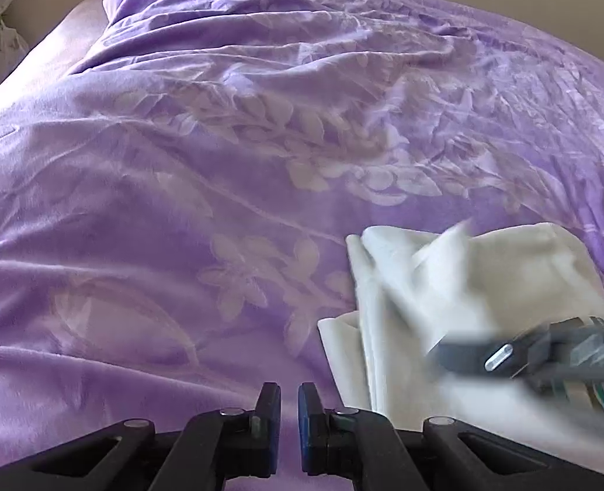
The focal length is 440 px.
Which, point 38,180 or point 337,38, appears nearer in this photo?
point 38,180

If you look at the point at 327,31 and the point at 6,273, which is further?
the point at 327,31

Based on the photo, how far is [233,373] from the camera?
0.686 feet

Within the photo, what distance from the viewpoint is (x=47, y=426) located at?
142 millimetres

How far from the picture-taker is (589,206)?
42.6 cm

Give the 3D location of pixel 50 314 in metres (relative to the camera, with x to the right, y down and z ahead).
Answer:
(-0.121, 0.031, 0.184)

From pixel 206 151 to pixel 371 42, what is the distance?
374mm

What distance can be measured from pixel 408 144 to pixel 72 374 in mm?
349

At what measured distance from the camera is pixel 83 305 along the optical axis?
19.5 centimetres

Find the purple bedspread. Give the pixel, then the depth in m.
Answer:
[202, 190], 0.285 m

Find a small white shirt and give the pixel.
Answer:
[475, 301]

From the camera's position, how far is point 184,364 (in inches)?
7.89

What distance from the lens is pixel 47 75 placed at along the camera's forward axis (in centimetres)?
56.7

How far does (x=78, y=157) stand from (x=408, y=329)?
0.232 meters

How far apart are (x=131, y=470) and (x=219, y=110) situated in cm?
31.6

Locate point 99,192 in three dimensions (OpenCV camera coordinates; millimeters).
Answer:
(-122, -34, 243)

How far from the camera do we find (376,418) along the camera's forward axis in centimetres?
9.7

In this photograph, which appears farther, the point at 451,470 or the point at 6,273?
the point at 6,273

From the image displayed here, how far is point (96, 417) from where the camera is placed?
0.156m
